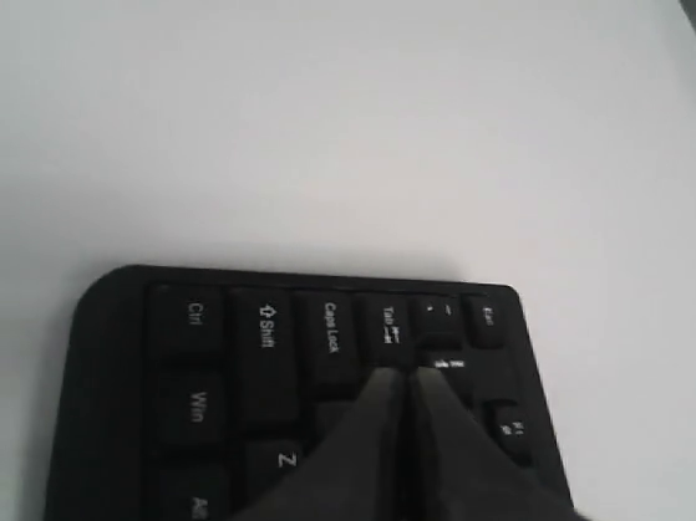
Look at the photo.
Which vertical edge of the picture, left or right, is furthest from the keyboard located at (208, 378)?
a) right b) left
a
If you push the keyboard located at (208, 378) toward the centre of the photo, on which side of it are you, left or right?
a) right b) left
b
